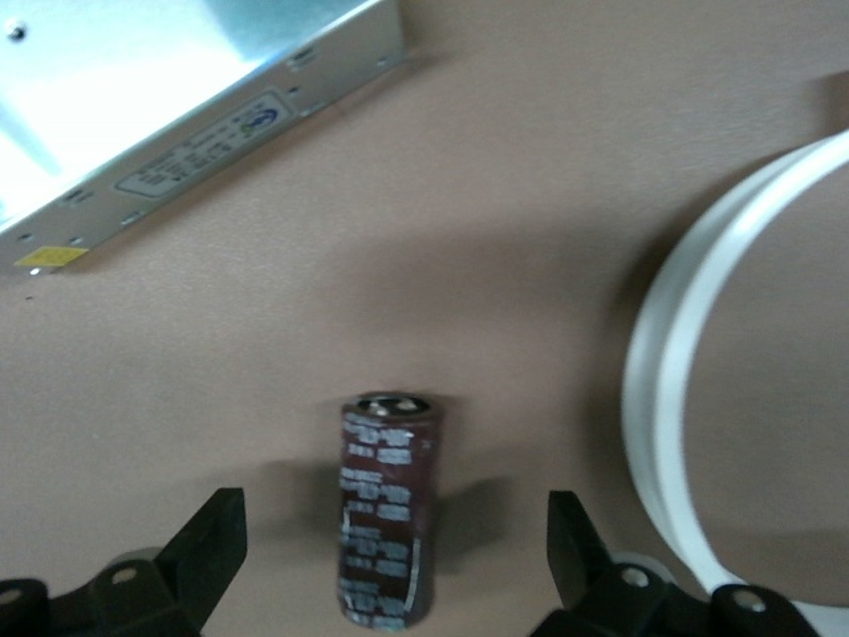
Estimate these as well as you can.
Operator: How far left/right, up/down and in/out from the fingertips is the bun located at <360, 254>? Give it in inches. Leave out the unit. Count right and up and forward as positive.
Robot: not in the image
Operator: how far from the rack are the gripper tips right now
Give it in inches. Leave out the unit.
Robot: not found
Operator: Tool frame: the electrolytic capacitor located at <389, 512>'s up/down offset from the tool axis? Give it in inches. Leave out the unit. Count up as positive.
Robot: +0.5
